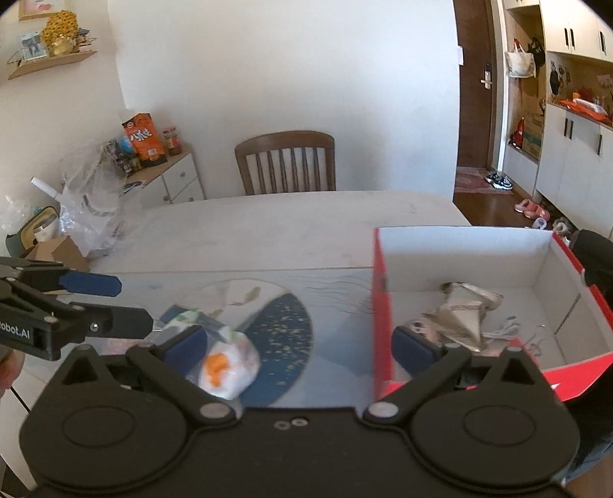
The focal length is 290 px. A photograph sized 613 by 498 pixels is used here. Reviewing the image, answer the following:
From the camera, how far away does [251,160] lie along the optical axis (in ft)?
4.197

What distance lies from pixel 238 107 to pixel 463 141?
2457 millimetres

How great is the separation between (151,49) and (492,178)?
2.987 metres

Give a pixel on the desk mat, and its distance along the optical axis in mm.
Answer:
(337,307), 391 mm

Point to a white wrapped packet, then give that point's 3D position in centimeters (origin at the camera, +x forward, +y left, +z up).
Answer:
(226,364), at (26.3, 7.4, -10.1)

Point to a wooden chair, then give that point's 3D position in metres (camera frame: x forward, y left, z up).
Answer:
(286,161), at (1.295, 0.072, 0.476)

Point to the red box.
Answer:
(383, 307)

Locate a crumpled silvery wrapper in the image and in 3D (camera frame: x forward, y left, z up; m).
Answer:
(467, 310), at (0.296, -0.199, -0.059)

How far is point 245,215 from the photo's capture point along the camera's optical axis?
0.641 metres

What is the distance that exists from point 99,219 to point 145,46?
3.428ft

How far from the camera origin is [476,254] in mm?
333

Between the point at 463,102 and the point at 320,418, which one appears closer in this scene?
the point at 320,418

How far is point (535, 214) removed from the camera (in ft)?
5.671

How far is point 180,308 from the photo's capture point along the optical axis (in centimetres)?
42.6

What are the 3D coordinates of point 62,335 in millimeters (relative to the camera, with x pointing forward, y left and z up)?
(103, 121, -37)

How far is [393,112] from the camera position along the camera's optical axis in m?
1.091

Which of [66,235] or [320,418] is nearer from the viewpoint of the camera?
[320,418]

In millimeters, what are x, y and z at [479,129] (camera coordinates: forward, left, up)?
(2345, -1892, 1405)

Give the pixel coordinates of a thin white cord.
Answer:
(506, 330)

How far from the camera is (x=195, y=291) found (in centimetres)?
45.4

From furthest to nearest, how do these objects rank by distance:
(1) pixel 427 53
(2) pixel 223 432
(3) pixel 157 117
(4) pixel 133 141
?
(3) pixel 157 117 > (4) pixel 133 141 > (1) pixel 427 53 > (2) pixel 223 432

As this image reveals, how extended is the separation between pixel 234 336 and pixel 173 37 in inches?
54.85

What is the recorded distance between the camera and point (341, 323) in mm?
368
